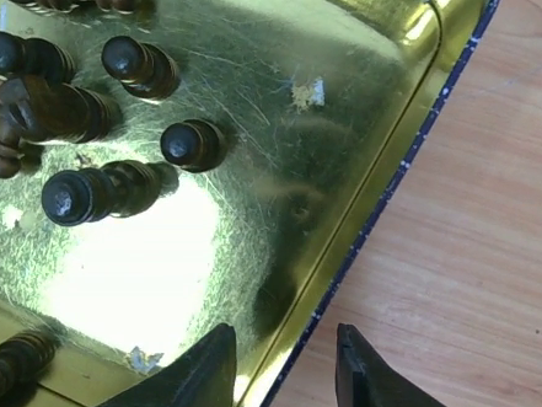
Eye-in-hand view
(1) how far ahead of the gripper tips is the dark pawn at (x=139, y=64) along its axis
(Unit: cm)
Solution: 4.8
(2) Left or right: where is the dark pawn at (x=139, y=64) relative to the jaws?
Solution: left
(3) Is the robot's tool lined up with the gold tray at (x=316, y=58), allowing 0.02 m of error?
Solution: no
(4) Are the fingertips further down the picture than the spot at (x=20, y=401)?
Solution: no
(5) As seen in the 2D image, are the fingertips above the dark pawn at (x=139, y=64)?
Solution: no
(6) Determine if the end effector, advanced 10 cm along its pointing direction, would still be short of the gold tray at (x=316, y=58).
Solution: no
